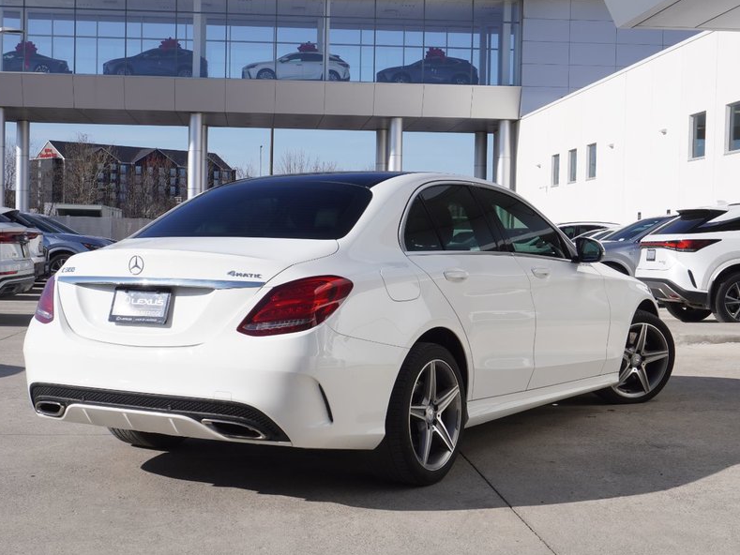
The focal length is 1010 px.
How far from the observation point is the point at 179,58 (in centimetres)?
3969

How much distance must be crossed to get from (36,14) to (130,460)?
37.9 metres

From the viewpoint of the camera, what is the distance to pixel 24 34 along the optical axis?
39.6 m

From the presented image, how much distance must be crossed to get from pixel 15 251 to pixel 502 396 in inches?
347

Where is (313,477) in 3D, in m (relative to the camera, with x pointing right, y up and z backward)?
(-0.28, -1.01, -5.10)

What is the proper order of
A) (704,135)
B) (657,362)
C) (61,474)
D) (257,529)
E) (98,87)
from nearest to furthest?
1. (257,529)
2. (61,474)
3. (657,362)
4. (704,135)
5. (98,87)

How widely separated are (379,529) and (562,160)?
31.8 meters

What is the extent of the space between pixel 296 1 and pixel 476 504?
3727 cm

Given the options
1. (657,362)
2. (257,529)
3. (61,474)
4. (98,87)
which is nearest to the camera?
(257,529)

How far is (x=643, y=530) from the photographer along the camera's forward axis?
169 inches

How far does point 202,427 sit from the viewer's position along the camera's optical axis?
4.34 m

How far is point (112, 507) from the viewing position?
4.52m

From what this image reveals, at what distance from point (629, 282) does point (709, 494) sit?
8.00ft

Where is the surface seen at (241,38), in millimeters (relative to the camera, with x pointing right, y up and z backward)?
(-5062, 9400, -39804)

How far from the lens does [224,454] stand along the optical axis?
5629 millimetres

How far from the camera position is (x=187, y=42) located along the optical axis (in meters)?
39.7

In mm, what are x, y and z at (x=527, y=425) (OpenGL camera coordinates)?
(1019, -956, -6556)

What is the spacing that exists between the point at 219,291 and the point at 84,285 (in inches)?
30.5

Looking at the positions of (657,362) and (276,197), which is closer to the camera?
(276,197)

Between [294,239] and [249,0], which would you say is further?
[249,0]

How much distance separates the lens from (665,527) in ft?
14.2

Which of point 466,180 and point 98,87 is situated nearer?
point 466,180

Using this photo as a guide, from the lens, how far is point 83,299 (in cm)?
470
